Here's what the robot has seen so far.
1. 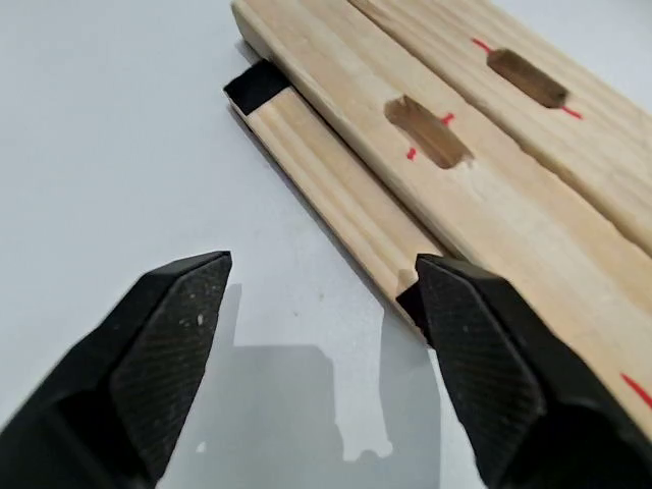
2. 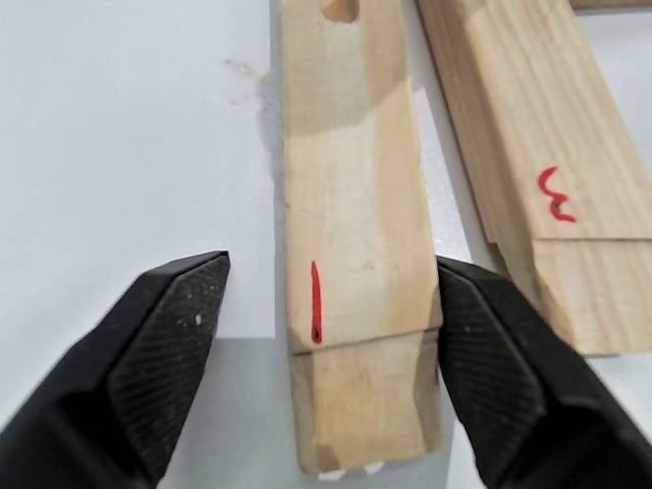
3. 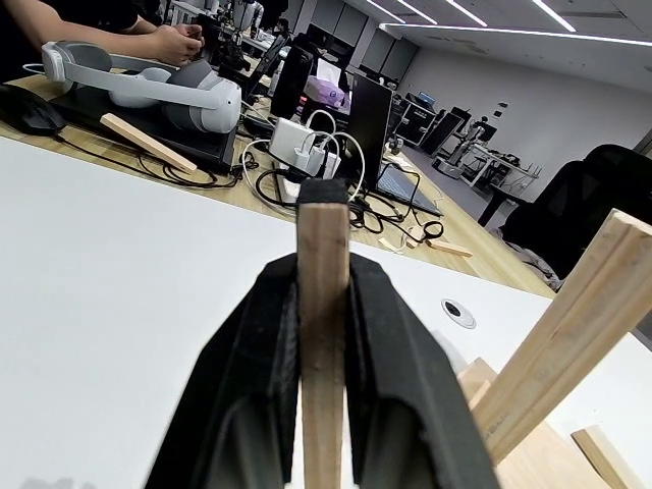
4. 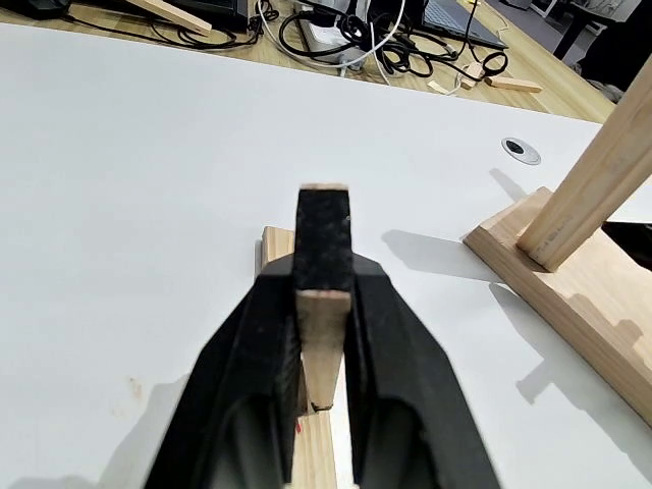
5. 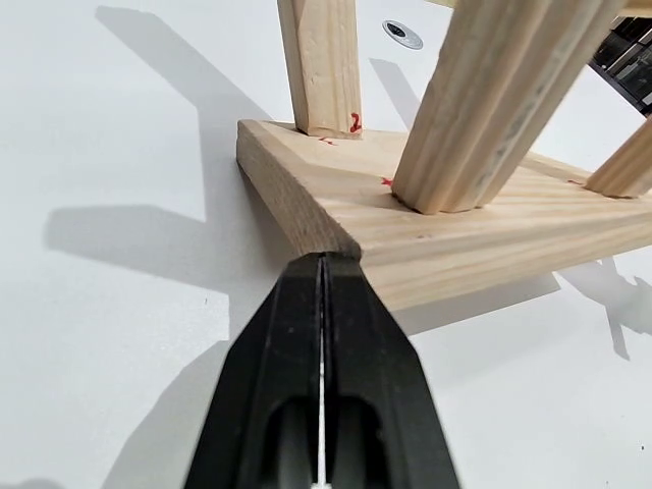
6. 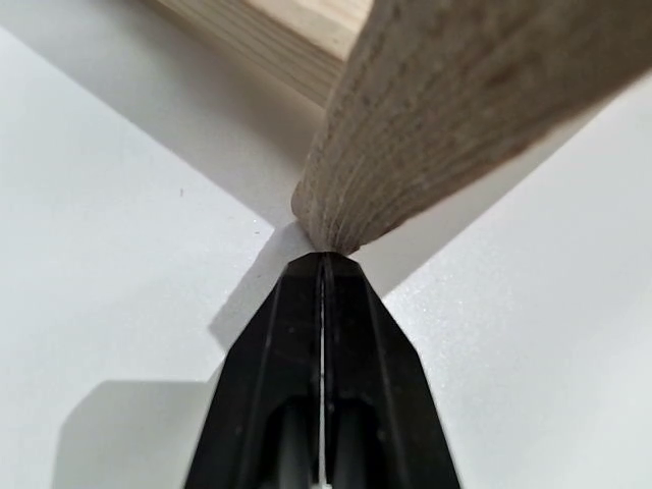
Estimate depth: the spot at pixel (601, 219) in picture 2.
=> ~3.3 inches.
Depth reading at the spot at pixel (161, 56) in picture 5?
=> ~8.7 inches.
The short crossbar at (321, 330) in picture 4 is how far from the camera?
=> ~2.9 inches.
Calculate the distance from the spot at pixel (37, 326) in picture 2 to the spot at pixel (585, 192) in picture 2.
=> ~6.6 inches.
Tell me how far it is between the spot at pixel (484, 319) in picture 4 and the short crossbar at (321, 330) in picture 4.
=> ~9.3 inches.
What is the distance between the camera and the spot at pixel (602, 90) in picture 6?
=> ~1.6 inches.
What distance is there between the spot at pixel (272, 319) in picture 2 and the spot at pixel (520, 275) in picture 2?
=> ~2.9 inches.
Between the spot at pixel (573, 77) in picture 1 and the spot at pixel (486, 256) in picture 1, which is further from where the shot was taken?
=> The spot at pixel (573, 77) in picture 1.
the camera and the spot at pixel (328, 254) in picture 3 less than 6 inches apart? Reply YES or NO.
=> YES.
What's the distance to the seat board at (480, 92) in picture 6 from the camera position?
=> ~1.9 inches.
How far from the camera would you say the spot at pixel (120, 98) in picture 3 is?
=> ~19.5 inches.
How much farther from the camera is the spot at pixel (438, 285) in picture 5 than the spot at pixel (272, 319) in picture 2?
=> 0.8 inches.
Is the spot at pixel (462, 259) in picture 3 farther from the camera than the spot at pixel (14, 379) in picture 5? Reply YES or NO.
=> YES.
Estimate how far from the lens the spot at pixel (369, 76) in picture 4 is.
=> ~20.1 inches.
